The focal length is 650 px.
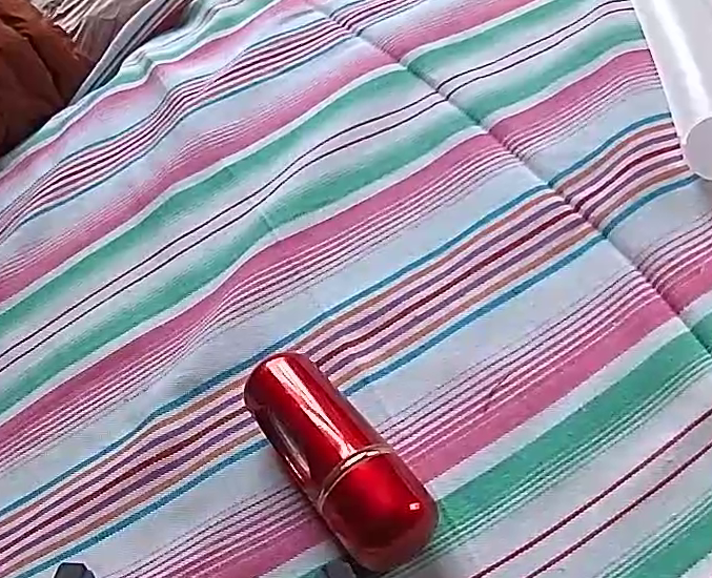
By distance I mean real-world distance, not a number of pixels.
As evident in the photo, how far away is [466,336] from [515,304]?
0.068ft

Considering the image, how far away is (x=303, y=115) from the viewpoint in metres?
0.298

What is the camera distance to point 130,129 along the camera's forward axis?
33.2 cm

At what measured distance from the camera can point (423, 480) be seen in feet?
0.593

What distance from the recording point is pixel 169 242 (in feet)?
0.884

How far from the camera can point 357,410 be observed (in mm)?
181

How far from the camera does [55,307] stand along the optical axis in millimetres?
265

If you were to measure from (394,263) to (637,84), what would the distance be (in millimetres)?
144

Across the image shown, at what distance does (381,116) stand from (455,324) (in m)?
0.115

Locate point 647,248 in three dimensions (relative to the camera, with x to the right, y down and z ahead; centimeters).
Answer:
(10.2, -1.8, 20.9)

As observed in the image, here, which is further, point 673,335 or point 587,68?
point 587,68

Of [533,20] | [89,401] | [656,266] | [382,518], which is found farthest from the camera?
[533,20]

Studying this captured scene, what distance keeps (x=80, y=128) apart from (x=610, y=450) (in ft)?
1.027

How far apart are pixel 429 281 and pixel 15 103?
302 mm

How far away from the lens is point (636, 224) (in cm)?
21.6

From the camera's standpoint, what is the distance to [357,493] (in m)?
0.159

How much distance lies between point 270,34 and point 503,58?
0.428ft

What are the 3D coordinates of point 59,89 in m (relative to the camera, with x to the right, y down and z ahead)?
(-0.190, -0.142, 0.391)

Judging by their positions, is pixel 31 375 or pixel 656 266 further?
pixel 31 375

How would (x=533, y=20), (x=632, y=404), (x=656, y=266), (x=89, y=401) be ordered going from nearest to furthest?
(x=632, y=404)
(x=656, y=266)
(x=89, y=401)
(x=533, y=20)

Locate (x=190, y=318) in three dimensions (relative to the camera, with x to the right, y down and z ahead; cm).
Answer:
(-6.2, 1.1, 24.0)

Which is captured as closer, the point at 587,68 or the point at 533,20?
the point at 587,68

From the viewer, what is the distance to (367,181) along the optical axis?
0.856 feet
